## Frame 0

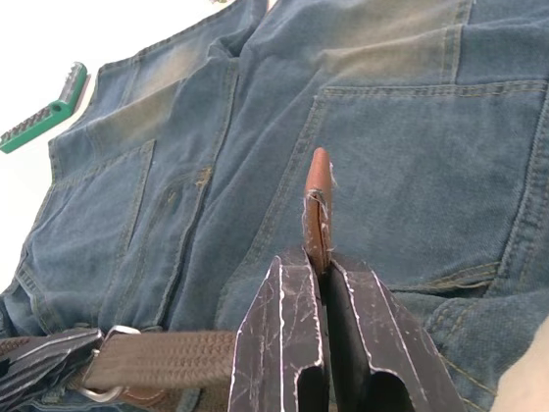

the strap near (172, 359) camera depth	19 cm
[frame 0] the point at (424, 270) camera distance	18 cm
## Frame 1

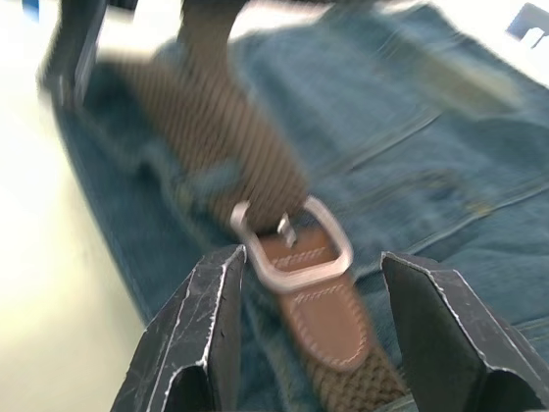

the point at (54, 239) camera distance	16 cm
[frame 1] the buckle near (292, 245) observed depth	16 cm
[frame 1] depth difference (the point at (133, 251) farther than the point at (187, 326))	9 cm
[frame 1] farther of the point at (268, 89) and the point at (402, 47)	the point at (402, 47)
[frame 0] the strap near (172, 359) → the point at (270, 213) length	10 cm
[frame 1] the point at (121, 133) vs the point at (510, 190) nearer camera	the point at (121, 133)
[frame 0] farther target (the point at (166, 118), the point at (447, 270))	the point at (166, 118)
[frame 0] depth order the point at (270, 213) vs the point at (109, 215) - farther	the point at (109, 215)
